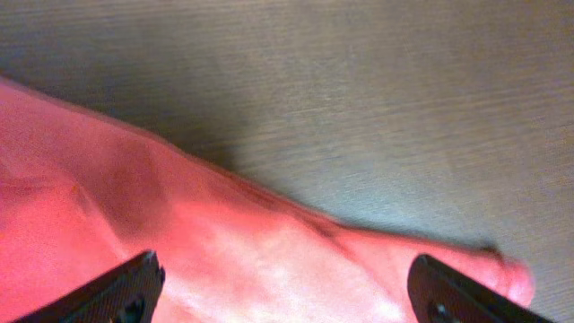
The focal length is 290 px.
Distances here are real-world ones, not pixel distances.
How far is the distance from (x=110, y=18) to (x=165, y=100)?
4.9 centimetres

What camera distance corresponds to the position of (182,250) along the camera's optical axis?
151 millimetres

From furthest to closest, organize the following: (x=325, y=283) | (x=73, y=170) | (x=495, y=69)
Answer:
(x=495, y=69)
(x=325, y=283)
(x=73, y=170)

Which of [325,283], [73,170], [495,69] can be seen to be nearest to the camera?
[73,170]

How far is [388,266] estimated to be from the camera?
174 mm

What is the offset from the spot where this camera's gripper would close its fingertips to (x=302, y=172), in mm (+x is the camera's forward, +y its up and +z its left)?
(70, 28, -10)

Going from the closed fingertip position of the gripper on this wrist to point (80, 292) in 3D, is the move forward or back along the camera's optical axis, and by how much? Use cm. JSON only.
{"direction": "back", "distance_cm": 3.0}

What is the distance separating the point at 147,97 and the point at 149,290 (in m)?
0.099

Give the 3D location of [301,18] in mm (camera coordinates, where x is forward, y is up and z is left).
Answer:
(165, 81, -10)

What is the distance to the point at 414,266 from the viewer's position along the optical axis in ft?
0.303

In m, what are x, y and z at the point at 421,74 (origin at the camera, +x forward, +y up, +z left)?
(0.179, 0.053, -0.084)

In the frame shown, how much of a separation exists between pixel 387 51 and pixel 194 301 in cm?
17.9

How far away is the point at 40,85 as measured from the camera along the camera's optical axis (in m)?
0.140

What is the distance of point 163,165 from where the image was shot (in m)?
0.148

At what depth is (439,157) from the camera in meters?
0.182

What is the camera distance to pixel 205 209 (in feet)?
0.504

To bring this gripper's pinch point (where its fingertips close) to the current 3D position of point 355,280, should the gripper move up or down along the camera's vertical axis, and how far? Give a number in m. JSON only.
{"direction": "down", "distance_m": 0.036}

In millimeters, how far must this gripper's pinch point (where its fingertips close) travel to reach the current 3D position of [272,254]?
68

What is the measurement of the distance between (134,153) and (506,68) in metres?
0.234

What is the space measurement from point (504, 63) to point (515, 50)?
12 mm

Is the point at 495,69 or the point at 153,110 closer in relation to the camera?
the point at 153,110

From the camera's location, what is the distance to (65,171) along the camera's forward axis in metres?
0.140

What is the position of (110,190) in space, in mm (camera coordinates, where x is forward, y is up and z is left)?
(144, -15, 87)

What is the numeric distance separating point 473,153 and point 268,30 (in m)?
0.150

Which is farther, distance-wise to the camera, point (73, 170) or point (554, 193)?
point (554, 193)

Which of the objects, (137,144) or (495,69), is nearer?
(137,144)

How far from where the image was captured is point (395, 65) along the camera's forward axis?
0.176m
